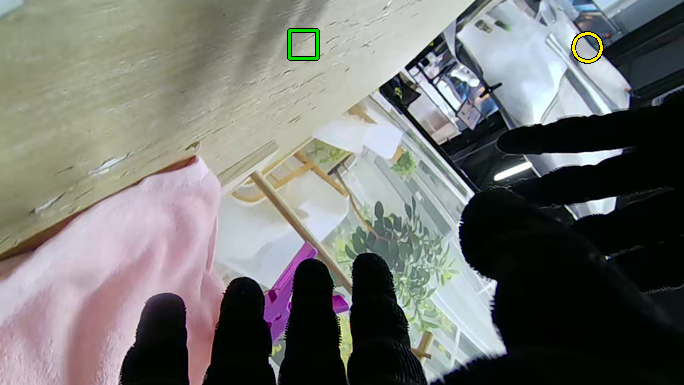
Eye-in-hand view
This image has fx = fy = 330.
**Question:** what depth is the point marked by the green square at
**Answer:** The point marked by the green square appears at a camera distance of 22.5 centimetres.

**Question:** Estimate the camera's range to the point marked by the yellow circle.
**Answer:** The point marked by the yellow circle lies at roughly 220.8 centimetres from the camera.

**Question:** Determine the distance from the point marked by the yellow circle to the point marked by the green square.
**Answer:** The segment joining the point marked by the yellow circle and the point marked by the green square has a length of 266.6 centimetres.

